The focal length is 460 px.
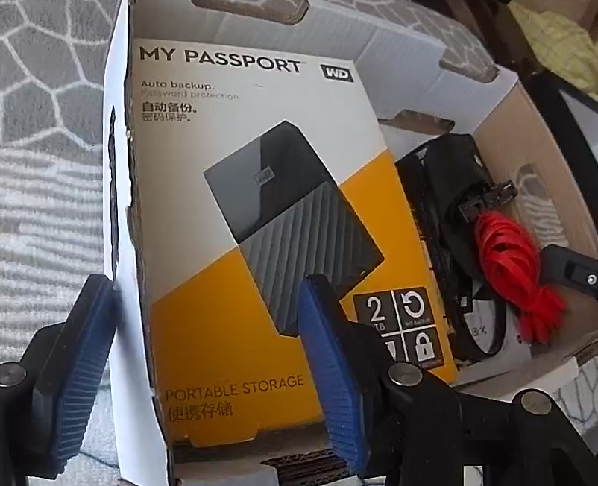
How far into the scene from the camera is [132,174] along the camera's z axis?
118 mm

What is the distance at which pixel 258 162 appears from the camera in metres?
0.152

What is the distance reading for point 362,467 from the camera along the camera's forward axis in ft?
0.240

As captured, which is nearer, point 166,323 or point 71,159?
point 166,323

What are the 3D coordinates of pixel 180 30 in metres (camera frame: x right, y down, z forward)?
(-0.048, -0.089, 0.174)

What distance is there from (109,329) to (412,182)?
0.603 feet

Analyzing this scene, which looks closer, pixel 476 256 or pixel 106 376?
pixel 106 376

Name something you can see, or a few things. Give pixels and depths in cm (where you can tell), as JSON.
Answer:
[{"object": "coiled cable", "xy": [517, 278]}, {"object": "cardboard box", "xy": [129, 167]}, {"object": "hard-drive package", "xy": [285, 227], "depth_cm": 14.5}]

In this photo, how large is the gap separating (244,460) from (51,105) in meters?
0.158

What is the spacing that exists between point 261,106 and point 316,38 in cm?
6.6

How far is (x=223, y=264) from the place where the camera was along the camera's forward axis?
0.432 feet

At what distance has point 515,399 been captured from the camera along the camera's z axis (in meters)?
0.078

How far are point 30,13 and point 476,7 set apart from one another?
663mm

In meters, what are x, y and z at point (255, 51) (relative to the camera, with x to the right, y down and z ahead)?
(-0.016, -0.077, 0.175)

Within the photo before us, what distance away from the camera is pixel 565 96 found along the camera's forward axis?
48.6 centimetres

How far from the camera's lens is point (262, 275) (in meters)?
0.136

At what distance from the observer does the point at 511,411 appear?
0.078 m

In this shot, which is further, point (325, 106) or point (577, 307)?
point (577, 307)
